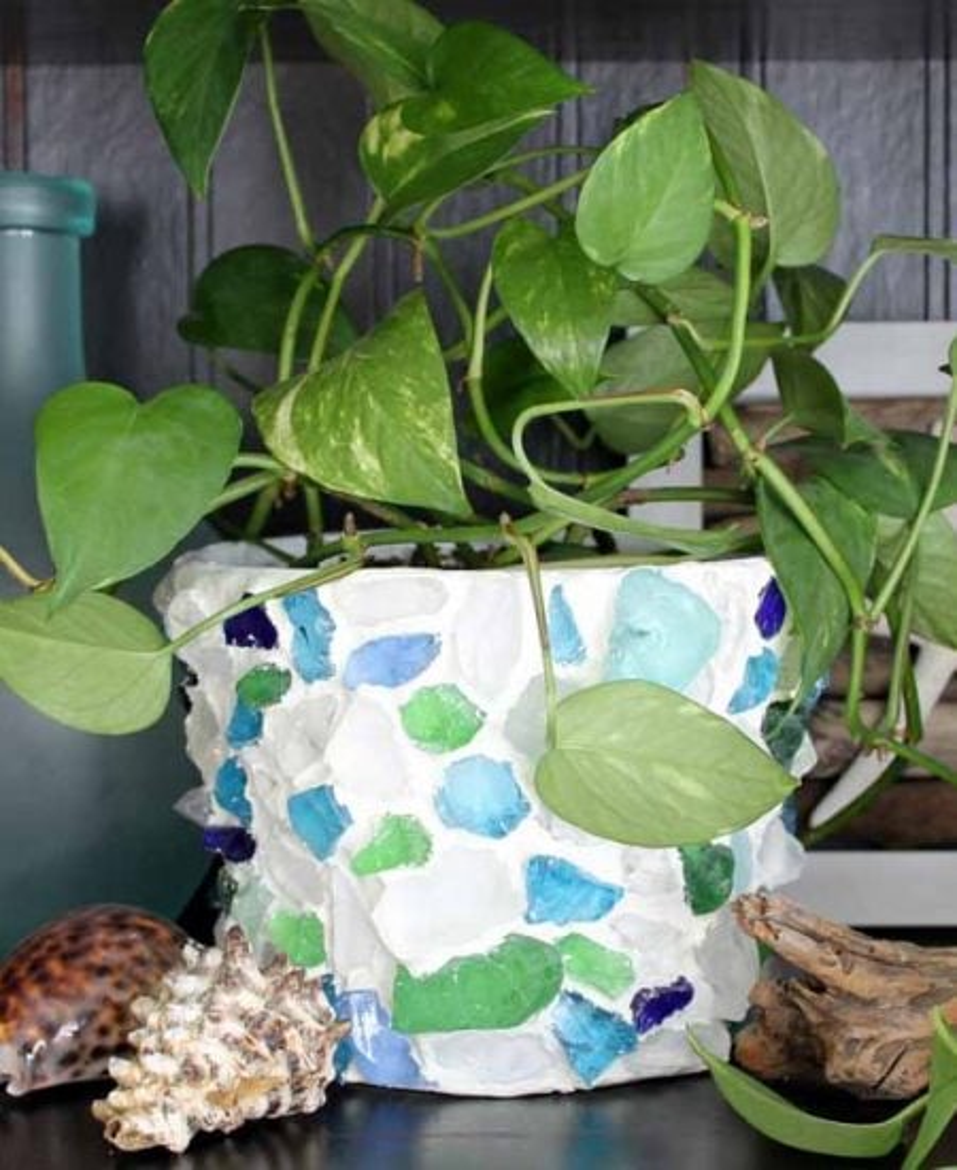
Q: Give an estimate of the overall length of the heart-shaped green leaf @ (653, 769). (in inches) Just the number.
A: 2.3
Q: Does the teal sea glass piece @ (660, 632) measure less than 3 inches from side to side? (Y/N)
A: Y
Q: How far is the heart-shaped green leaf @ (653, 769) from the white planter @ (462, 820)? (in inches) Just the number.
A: 2.5
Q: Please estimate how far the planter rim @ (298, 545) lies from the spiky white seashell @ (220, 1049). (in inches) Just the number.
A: 9.7
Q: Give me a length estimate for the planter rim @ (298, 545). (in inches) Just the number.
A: 6.5
